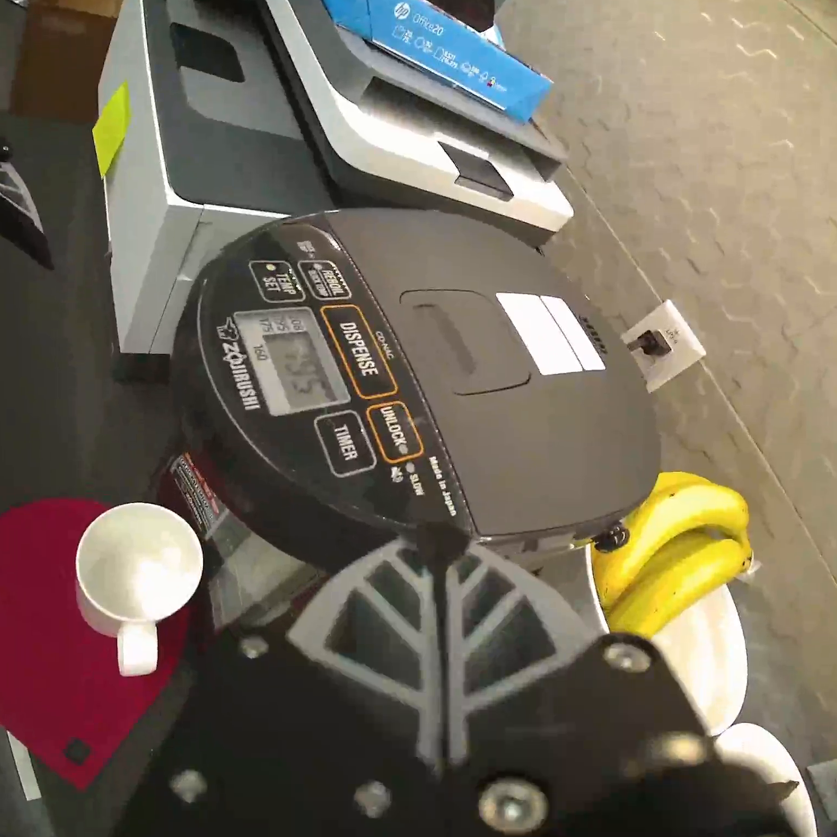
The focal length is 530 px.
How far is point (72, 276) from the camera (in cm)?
50.9
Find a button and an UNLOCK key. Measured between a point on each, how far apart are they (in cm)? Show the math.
Button: at (359, 351), depth: about 20.8 cm
UNLOCK key: at (393, 434), depth: about 19.6 cm
Gap across the image: about 3.5 cm
Depth gap = 20.8 - 19.6 = 1.2 cm
Total distance = sqrt(gap across the image^2 + depth gap^2) = sqrt(3.5^2 + 1.2^2) = 3.7 cm
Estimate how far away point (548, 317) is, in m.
0.30
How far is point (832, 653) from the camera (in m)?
0.46
